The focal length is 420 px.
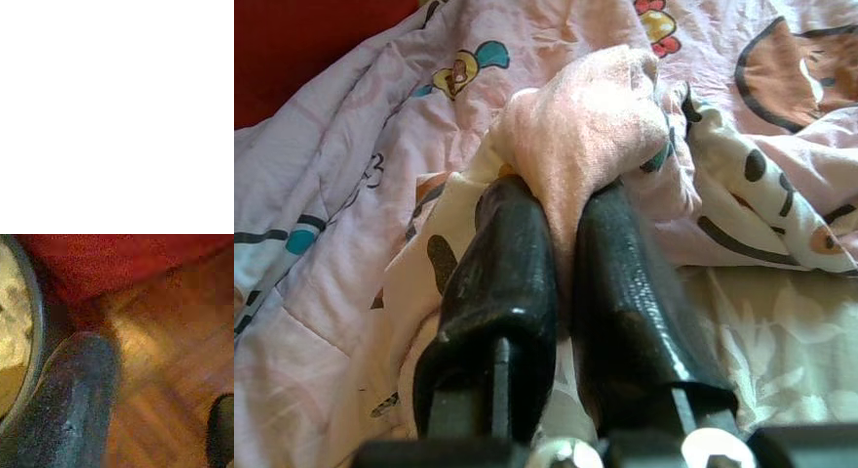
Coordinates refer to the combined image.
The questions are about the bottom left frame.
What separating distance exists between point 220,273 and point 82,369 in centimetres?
60.9

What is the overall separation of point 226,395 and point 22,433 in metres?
0.603

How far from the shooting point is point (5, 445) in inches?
2.62

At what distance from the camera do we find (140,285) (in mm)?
665

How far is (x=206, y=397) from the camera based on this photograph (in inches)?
25.30

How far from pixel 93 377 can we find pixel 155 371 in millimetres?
579

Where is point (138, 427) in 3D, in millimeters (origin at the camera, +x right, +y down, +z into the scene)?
(34, 119, 653)

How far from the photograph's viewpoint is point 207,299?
0.652m

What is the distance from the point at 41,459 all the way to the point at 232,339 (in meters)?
0.613

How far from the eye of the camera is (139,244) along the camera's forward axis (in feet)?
1.627

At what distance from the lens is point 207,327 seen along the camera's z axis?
649 mm

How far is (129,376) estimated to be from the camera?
0.660 m

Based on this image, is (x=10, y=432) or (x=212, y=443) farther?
(x=212, y=443)

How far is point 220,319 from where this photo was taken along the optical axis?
647mm

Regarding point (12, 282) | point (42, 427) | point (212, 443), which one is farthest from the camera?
point (212, 443)

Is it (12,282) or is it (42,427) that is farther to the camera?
(12,282)

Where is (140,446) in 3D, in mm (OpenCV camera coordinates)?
(37, 149, 651)
